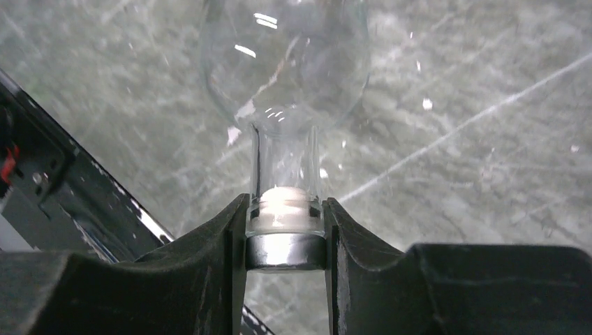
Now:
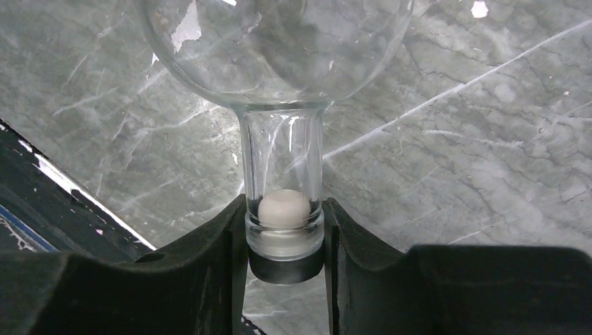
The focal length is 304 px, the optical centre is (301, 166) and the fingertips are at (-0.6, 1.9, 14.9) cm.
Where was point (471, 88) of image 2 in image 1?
[431, 150]
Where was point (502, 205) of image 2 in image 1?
[470, 230]
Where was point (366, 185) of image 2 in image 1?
[370, 220]
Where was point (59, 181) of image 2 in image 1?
[153, 229]
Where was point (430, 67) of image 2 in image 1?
[403, 138]
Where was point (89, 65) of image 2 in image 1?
[187, 148]
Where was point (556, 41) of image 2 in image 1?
[477, 119]
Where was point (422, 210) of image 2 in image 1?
[412, 236]
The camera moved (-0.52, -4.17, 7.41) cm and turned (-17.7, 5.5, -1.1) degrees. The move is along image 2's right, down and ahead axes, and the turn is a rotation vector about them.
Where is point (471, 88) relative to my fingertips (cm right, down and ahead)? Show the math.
Same point in image 1: (431, 150)
Lens distortion: small
Corrected for the turn = (431, 150) rotated by (17.7, -5.5, 1.1) degrees = (406, 56)
Disparity in x = 406 − 471 = -65 px
Pixels from centre = 406 − 301 = 105 px
Depth = (focal length × move right − pixels from centre × move ahead) ÷ disparity = (304 × (-0.52) − 105 × 7.41) ÷ (-65) = (-158.08 − 778.05) ÷ (-65) = -936.13 ÷ (-65) = 14.4 cm
Right of the camera = (x − centre x) × depth ÷ focal length = (471 − 301) × 14.4 ÷ 304 = 8.1 cm
Down from the camera = (y − centre y) × depth ÷ focal length = (88 − 166) × 14.4 ÷ 304 = -3.7 cm
From the fingertips = (right, down, depth) − fingertips = (8.1, -3.7, 14.4) − (-0.6, 1.9, 14.9) = (8.7, -5.6, -0.5) cm
Between the fingers? no
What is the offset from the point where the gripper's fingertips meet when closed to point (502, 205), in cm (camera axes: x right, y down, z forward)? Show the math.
Same point in image 1: (470, 230)
Lens distortion: small
Corrected for the turn = (470, 230) rotated by (17.7, -5.5, 1.1) degrees = (431, 137)
Disparity in x = 431 − 502 = -71 px
Pixels from centre = 431 − 301 = 130 px
Depth = (focal length × move right − pixels from centre × move ahead) ÷ disparity = (304 × (-0.52) − 130 × 7.41) ÷ (-71) = (-158.08 − 963.3) ÷ (-71) = -1121.38 ÷ (-71) = 15.8 cm
Right of the camera ≈ 10.6 cm
Down from the camera ≈ 2.1 cm
From the fingertips = (right, down, depth) − fingertips = (10.6, 2.1, 15.8) − (-0.6, 1.9, 14.9) = (11.2, 0.2, 0.9) cm
Between the fingers? no
